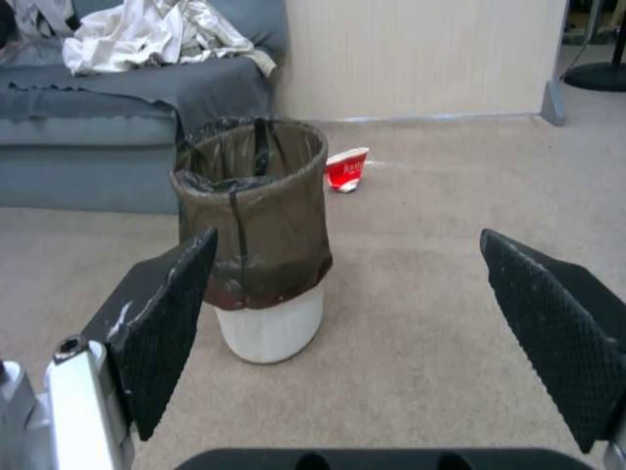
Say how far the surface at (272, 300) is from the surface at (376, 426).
It's about 7.4 inches.
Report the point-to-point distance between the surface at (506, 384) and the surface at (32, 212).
Around 53.6 inches, point to point.
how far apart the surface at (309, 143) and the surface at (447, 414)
approx 14.6 inches
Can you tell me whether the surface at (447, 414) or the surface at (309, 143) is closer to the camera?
The surface at (447, 414), by the look of it.
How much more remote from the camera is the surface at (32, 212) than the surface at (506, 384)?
The surface at (32, 212) is farther by 23.5 inches.
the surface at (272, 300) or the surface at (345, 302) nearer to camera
The surface at (272, 300) is closer.
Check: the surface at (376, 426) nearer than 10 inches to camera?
no
